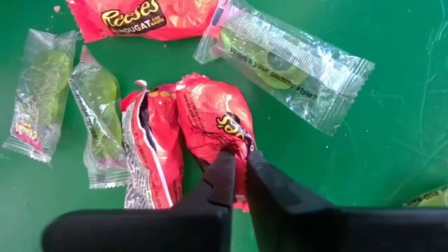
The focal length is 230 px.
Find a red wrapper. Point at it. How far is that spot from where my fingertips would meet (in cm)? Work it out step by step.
Where the fingertips would meet: pixel (244, 163), depth ≈ 10.9 cm
Red wrapper: pixel (209, 120), depth ≈ 10.2 cm
Forward = object depth - fingertip depth = 10.2 - 10.9 = -0.7 cm
Right of the fingertips ≈ -1.6 cm
Down from the fingertips ≈ -2.0 cm
Straight-line distance = √(forward² + right² + down²) = √((-0.7)² + (-1.6)² + (-2.0)²) = 2.7 cm
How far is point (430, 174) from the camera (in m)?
0.102
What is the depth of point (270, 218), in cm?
6.9
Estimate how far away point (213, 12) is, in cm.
10.9
